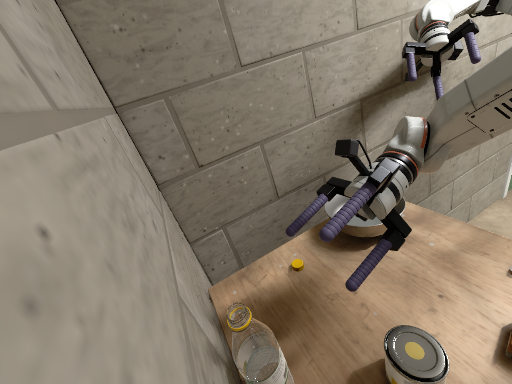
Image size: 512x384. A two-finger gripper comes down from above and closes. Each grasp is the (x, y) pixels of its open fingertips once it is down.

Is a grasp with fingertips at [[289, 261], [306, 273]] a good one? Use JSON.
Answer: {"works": true}

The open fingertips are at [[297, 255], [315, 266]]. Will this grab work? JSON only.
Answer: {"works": false, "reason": "misses"}

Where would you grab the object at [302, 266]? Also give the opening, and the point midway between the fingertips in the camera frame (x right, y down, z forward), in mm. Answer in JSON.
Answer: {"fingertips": [[287, 269], [308, 264]], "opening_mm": 53, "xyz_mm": [107, 191, 591]}

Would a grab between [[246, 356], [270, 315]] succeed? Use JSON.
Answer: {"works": false, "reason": "slips"}

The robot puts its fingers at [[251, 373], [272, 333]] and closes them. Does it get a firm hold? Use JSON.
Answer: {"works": false, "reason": "misses"}

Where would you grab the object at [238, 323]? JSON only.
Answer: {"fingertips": [[225, 340], [261, 314]]}

